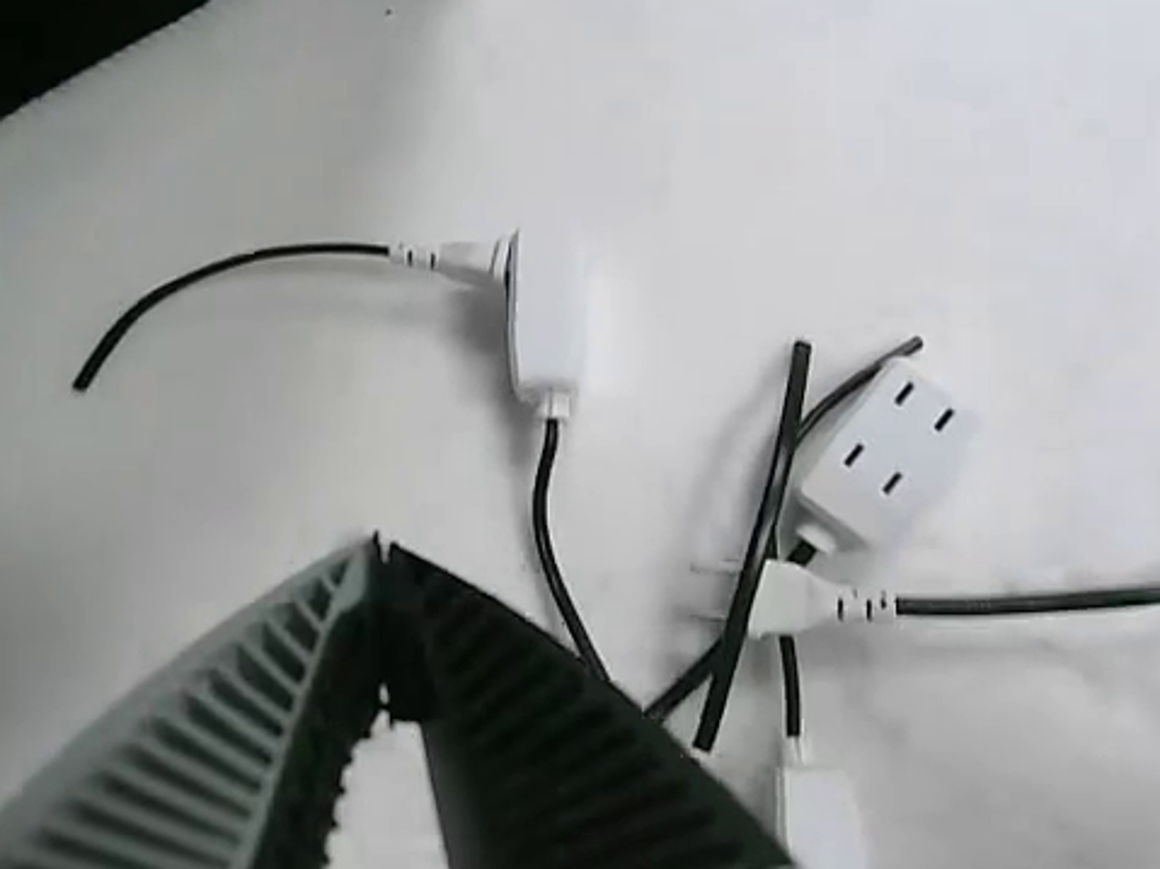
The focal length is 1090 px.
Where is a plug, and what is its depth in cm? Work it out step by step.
Location: (892, 456)
Edge pixels: (808, 540), (947, 395)
Apparent size = √((947 − 808)² + (540 − 395)²) = 201 px
Real size ≈ 5.3 cm
Distance = focal length × real size ÷ apparent size = 1090 × 5.3 ÷ 201 = 28.7 cm
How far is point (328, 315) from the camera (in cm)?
36.1
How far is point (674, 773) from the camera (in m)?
0.094
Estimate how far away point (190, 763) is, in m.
0.094
